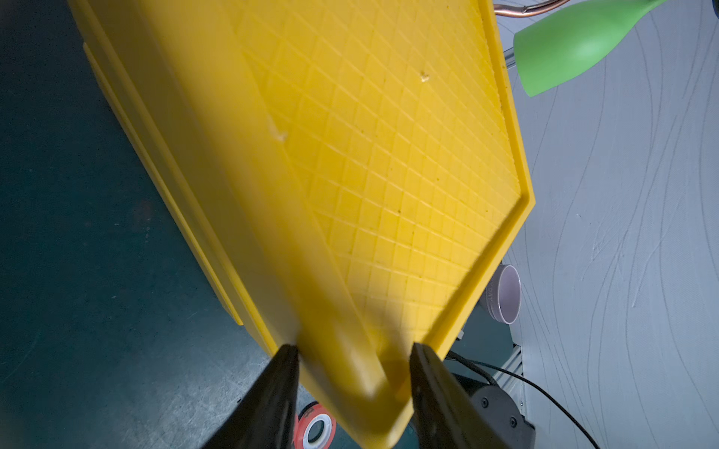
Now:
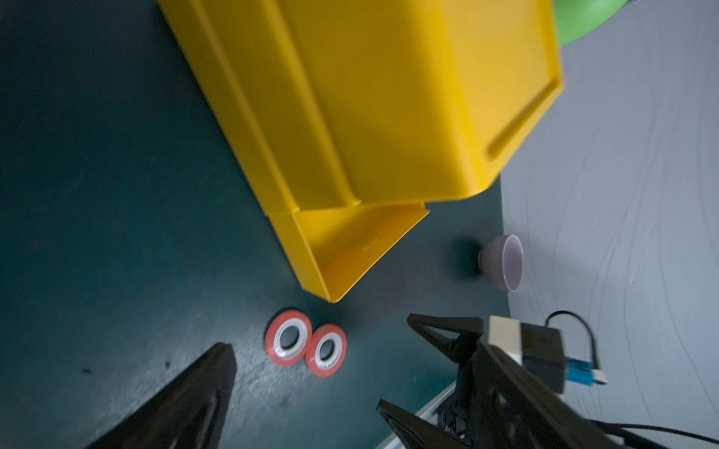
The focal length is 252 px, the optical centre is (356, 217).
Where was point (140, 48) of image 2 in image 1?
[89, 182]
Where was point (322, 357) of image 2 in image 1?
[311, 439]
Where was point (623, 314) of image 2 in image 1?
[625, 338]
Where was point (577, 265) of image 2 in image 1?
[577, 287]
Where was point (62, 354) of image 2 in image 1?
out of view
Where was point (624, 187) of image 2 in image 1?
[624, 210]
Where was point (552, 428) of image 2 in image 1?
on the gripper
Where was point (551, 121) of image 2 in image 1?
[546, 138]
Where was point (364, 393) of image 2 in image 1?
out of view
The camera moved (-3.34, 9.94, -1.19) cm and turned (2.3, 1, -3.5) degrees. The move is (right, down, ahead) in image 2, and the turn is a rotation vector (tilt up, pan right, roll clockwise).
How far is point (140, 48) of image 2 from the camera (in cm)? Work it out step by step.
Same point in image 1: (89, 182)
Lens distortion: small, but non-square pixels can throw off triangulation
Depth: about 20.5 cm
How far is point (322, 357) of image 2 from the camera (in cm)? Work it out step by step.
Same point in image 1: (311, 439)
Lens distortion: small, but non-square pixels can throw off triangulation
Depth: about 30.0 cm
